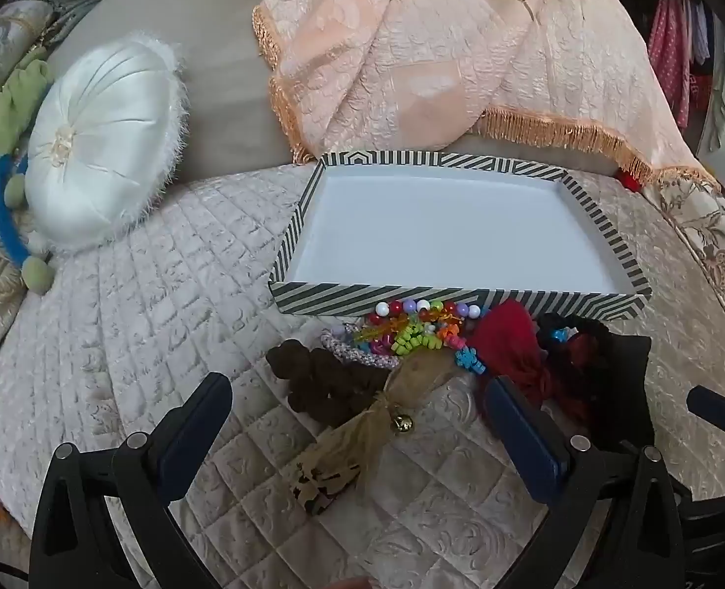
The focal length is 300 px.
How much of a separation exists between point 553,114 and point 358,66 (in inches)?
12.16

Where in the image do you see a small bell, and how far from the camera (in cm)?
(404,423), 16.2 cm

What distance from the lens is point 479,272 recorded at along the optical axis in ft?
0.82

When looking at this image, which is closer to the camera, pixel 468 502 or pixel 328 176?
pixel 468 502

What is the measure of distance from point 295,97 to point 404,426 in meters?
0.43

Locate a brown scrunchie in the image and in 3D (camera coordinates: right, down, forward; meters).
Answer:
(313, 378), at (-0.029, 0.050, 0.173)

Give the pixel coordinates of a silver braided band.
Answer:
(358,354)

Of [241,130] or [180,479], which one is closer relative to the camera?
[180,479]

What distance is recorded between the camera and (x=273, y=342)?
0.22 meters

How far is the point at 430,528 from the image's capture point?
0.413 ft

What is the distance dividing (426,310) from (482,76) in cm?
36.5

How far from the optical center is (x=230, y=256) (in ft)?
0.96

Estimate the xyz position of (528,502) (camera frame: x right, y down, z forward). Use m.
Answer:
(0.097, 0.121, 0.126)

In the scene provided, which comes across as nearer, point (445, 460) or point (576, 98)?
point (445, 460)

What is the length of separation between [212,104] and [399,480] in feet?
1.84

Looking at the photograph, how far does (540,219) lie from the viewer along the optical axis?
0.30m

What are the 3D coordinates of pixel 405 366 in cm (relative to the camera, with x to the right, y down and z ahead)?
(2.5, 4.1, 17.0)

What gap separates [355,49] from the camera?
0.31m

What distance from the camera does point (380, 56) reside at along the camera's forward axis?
0.34 m

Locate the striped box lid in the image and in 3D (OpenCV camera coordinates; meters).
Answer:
(313,221), at (-0.051, -0.077, 0.311)

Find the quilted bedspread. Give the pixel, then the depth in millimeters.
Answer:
[116,368], 202 millimeters

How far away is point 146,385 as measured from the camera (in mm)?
195
